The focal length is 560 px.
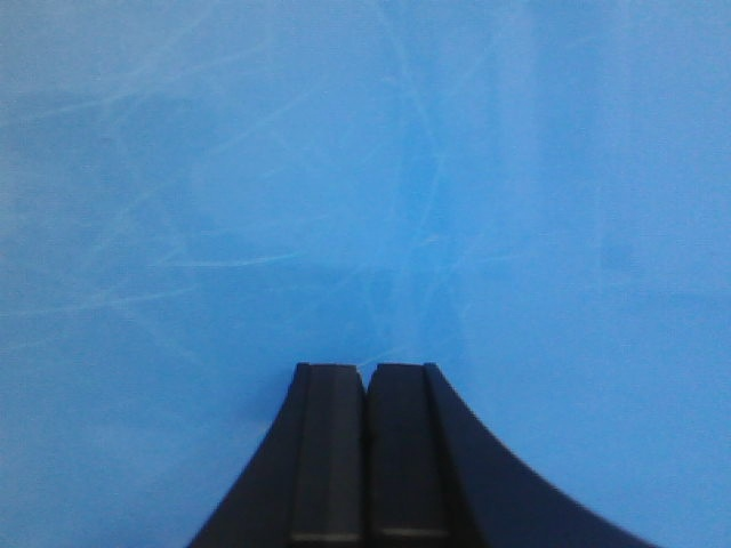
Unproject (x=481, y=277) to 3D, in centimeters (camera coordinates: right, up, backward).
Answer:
(2.9, -0.6, -14.1)

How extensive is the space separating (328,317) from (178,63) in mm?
68

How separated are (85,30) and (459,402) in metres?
0.11

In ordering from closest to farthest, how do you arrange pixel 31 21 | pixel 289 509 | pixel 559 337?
pixel 289 509 → pixel 31 21 → pixel 559 337

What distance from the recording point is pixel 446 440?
0.08 metres

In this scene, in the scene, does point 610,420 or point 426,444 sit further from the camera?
point 610,420

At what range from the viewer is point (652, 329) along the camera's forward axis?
5.80 inches

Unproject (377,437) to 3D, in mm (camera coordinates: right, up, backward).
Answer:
(2, -30, -90)

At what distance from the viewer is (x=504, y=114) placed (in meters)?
0.14

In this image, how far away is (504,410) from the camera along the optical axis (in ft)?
0.49

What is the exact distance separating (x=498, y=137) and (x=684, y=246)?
56mm

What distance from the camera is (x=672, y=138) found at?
0.14 metres

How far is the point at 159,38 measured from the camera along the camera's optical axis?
4.96 inches

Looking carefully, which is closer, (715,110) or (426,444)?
(426,444)

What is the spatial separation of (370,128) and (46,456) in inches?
4.39

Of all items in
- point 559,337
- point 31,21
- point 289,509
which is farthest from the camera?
point 559,337

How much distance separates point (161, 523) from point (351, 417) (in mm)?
80

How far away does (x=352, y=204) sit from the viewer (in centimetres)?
13.5

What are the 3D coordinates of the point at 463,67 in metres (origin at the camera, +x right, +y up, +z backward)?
(0.023, 0.043, -0.133)

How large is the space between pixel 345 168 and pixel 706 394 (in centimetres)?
11.4

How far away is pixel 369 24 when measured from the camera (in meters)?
0.13

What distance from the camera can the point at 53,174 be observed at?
12.8cm
